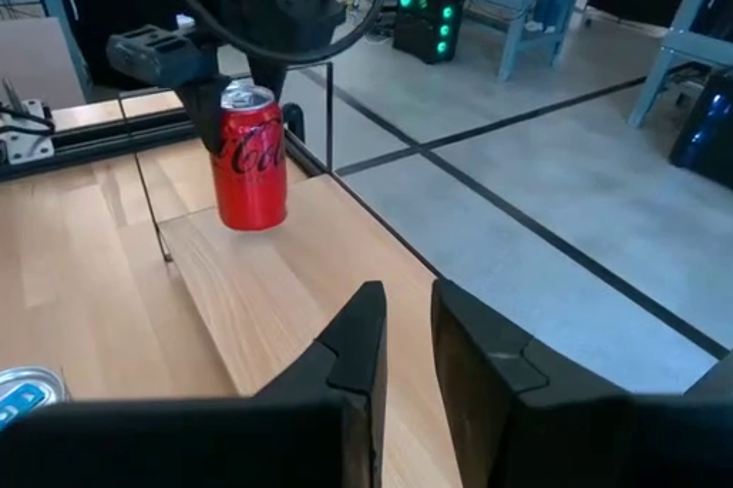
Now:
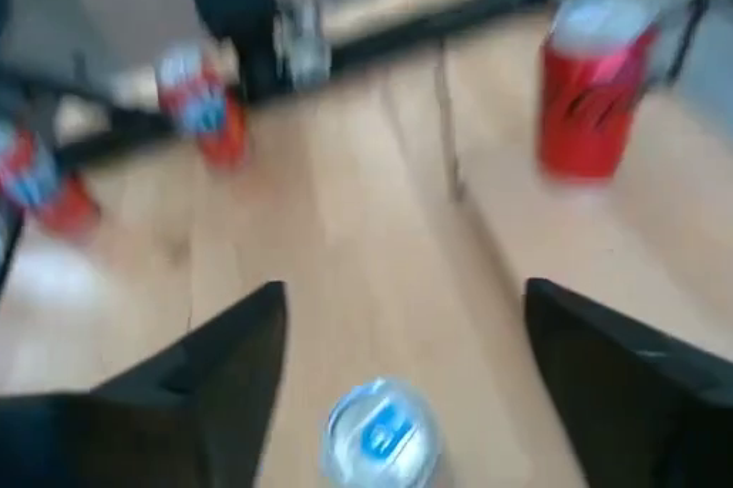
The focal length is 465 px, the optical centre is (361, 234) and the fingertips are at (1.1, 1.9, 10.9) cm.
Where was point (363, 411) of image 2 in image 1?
out of view
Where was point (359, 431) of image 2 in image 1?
out of view
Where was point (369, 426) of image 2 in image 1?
out of view
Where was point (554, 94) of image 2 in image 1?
[220, 150]
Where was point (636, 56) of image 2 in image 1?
[272, 120]
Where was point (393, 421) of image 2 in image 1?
[23, 399]
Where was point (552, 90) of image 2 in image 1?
[219, 147]
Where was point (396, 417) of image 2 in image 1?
[27, 395]
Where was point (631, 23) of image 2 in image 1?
[266, 96]
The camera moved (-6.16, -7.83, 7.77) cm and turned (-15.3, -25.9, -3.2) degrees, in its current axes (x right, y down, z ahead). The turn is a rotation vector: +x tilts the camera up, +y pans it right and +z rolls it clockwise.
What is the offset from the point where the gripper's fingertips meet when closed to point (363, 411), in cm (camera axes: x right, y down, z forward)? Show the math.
In image 1: out of view, so can't triangulate
Estimated depth: about 21.0 cm
Right of the camera = (x - centre x) * depth / focal length = (363 - 361) * 21.0 / 465 = 0.1 cm
Down from the camera = (y - centre y) * depth / focal length = (411 - 234) * 21.0 / 465 = 8.0 cm
From the fingertips = (right, down, depth) - fingertips = (0.1, 8.0, 21.0) - (1.1, 1.9, 10.9) = (-1.0, 6.1, 10.1) cm
Between the fingers? no
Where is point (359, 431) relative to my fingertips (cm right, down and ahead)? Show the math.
In image 1: out of view, so can't triangulate
Estimated depth: about 20.4 cm
Right of the camera = (x - centre x) * depth / focal length = (359 - 361) * 20.4 / 465 = -0.1 cm
Down from the camera = (y - centre y) * depth / focal length = (431 - 234) * 20.4 / 465 = 8.6 cm
From the fingertips = (right, down, depth) - fingertips = (-0.1, 8.6, 20.4) - (1.1, 1.9, 10.9) = (-1.2, 6.7, 9.5) cm
Between the fingers? no
